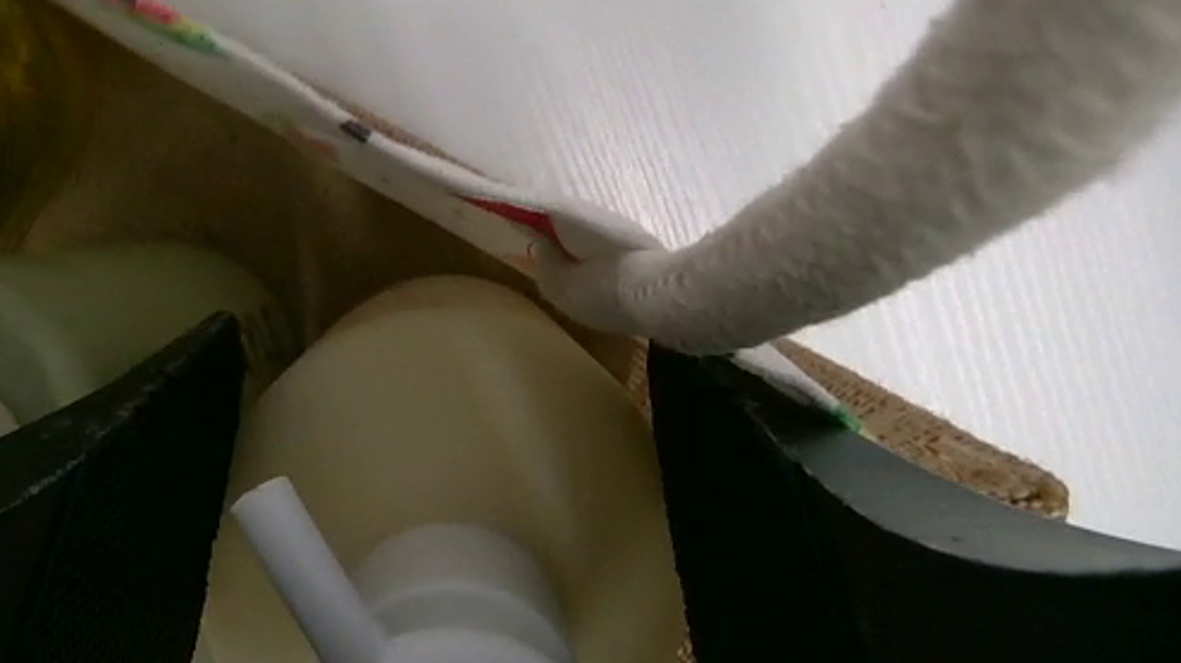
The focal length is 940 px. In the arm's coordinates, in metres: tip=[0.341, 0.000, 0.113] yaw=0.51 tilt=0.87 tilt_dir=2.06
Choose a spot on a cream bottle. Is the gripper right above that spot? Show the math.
Cream bottle: pixel (468, 506)
Going straight down, the gripper lands at: (444, 330)
Offset right in the picture: about 0.003 m
Offset up in the picture: about -0.023 m
Picture right, in the arm's axes = (cos(yaw), sin(yaw)) = (cos(0.51), sin(0.51)) = (0.873, 0.488)
Picture up, in the arm's axes = (-sin(yaw), cos(yaw)) = (-0.488, 0.873)
Move = offset right * picture right + offset up * picture up = 0.003 * (0.873, 0.488) + (-0.023) * (-0.488, 0.873) = (0.014, -0.019) m
New position = tip + move = (0.341, 0.000) + (0.014, -0.019) = (0.355, -0.019) m
Distance to move = sqrt(0.014^2 + (-0.019)^2) = 0.024 m
Lined up (within 0.02 m)? 0.024 >= 0.02, so no
